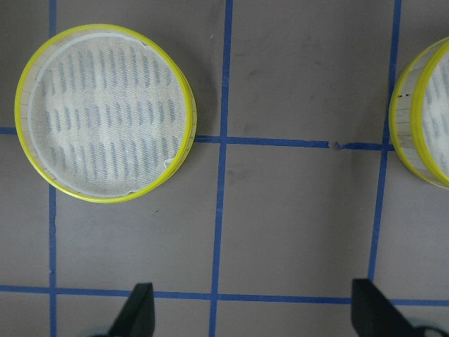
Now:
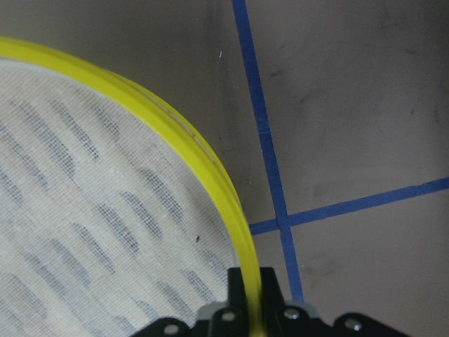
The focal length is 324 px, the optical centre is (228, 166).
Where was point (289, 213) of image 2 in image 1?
[228, 136]
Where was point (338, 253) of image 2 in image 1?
[250, 167]
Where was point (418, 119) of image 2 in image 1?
[314, 102]
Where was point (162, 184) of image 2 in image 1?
[161, 77]
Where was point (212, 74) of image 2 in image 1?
[205, 45]
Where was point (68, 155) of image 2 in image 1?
[125, 54]
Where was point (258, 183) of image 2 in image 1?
[214, 113]
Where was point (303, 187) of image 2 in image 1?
[239, 123]
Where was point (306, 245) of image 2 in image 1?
[233, 157]
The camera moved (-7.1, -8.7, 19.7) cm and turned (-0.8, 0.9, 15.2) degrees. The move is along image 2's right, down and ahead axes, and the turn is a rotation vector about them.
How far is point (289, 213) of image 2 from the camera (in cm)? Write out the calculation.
Match in image 1: (228, 136)
Lens distortion: small
Corrected for the turn = (228, 136) rotated by (0.8, -0.9, -15.2) degrees = (214, 133)
Shift in y = 133 - 213 = -80 px
Pixels from centre = 133 - 166 = -33 px
Depth = (focal length * move down - pixels from centre * move ahead) / shift = (324 * (-8.7) - (-33) * 19.7) / (-80) = (-2818.8 - (-650.1)) / (-80) = -2168.7 / (-80) = 27.1 cm
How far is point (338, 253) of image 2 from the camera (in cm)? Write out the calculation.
Match in image 1: (250, 167)
Lens distortion: small
Corrected for the turn = (250, 167) rotated by (0.8, -0.9, -15.2) degrees = (244, 157)
Shift in y = 157 - 253 = -96 px
Pixels from centre = 157 - 166 = -9 px
Depth = (focal length * move down - pixels from centre * move ahead) / shift = (324 * (-8.7) - (-9) * 19.7) / (-96) = (-2818.8 - (-177.3)) / (-96) = -2641.5 / (-96) = 27.5 cm
